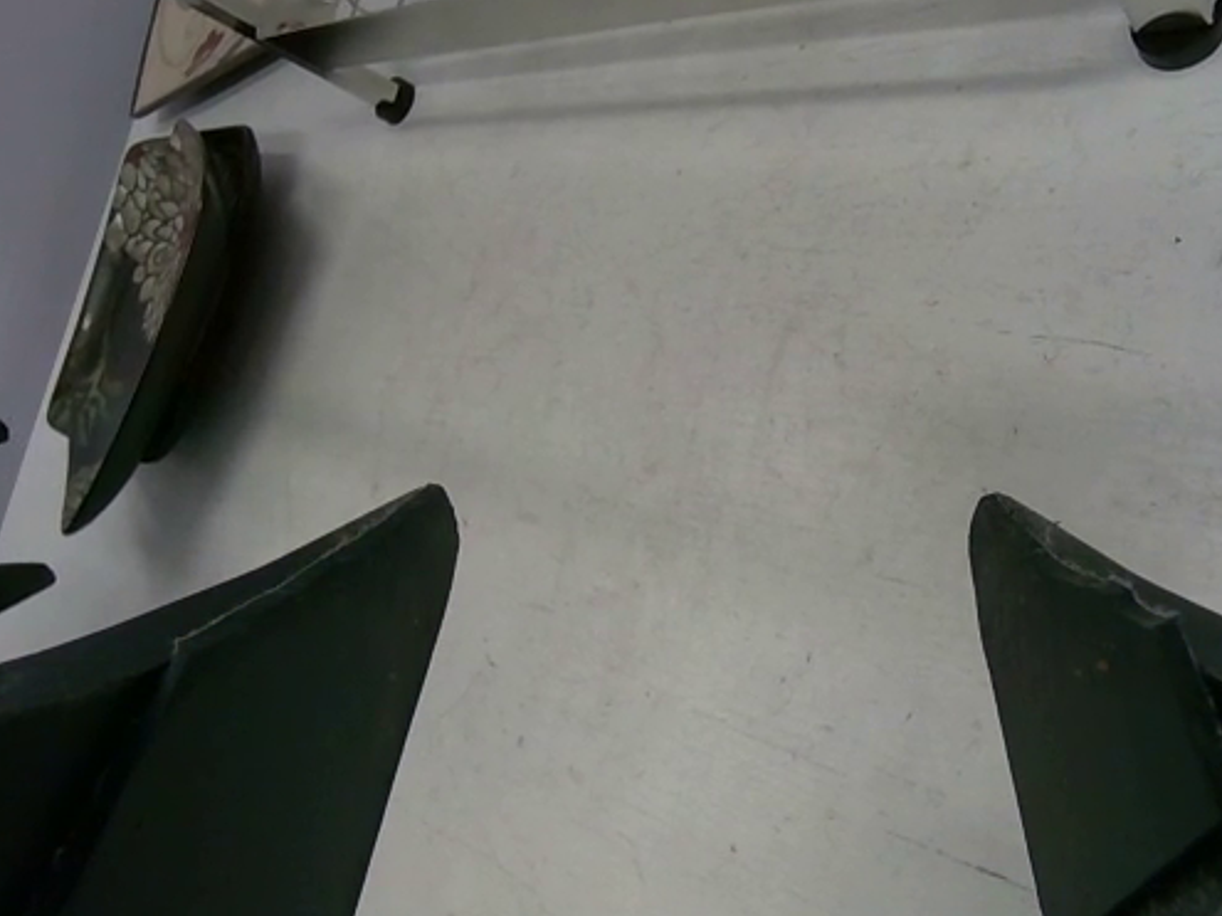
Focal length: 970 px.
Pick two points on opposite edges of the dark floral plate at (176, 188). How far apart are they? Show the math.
Physical size ≈ 21.6 cm
Edge pixels: (73, 532), (203, 135)
Size in the image = √((203 - 73)² + (532 - 135)²) = 418 px
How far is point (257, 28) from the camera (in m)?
0.418
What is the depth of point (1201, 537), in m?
0.221
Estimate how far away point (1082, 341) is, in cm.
24.9
